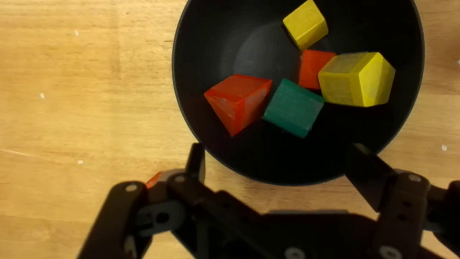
the green block located at <294, 108> width (real):
4.0 centimetres.
the large yellow block located at <355, 80> vs the smaller red block located at <315, 68> farther:
The smaller red block.
the green block located at <294, 108> camera depth:
22.1 centimetres.
